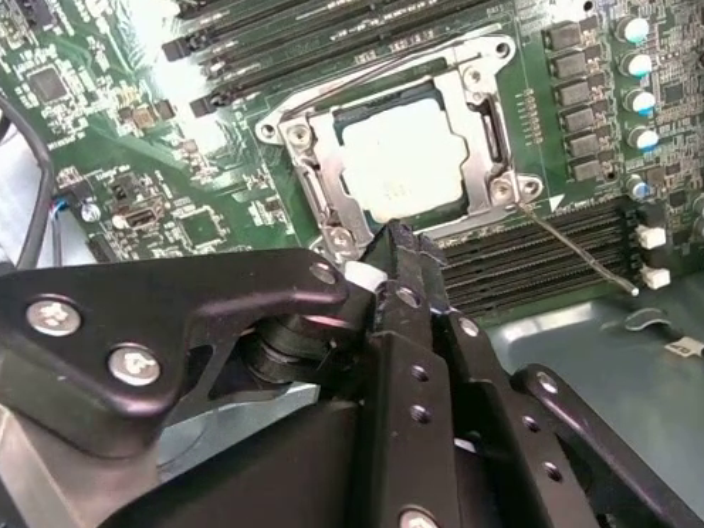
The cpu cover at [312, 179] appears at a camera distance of 0.23 m.
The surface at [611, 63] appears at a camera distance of 0.21 m.
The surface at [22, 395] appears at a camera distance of 0.07 m.
